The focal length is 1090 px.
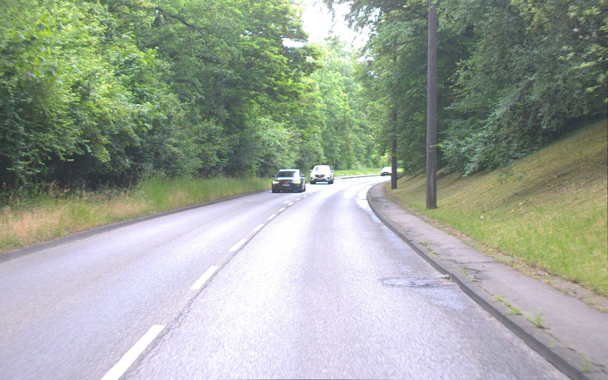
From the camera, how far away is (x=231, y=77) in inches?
2566

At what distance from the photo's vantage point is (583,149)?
3223 centimetres

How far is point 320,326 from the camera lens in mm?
10571

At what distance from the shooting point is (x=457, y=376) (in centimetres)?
809

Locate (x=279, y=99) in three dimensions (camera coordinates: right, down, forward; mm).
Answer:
(-1511, -5818, 73233)

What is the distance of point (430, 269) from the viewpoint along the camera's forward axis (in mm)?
16615

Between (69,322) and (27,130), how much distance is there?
11.5m

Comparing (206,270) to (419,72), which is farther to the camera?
(419,72)

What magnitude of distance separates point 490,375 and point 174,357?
8.26 ft

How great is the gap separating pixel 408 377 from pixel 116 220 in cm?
1841

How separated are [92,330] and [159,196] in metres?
23.5

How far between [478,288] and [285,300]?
2411 mm

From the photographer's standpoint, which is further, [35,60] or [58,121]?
[58,121]

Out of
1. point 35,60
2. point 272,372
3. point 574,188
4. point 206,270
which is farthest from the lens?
point 574,188

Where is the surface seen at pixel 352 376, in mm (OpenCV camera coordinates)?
(377, 1400, 8031)

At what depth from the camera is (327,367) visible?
841 centimetres

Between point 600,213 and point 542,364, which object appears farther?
point 600,213

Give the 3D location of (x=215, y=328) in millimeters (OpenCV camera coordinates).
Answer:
(-829, 1355, 10406)

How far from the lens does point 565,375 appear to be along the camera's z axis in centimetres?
807

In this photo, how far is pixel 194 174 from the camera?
50155 millimetres

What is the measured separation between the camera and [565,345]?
351 inches

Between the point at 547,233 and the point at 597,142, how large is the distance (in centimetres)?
1565

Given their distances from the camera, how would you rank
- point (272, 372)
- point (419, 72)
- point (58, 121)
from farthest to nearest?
point (419, 72) > point (58, 121) > point (272, 372)
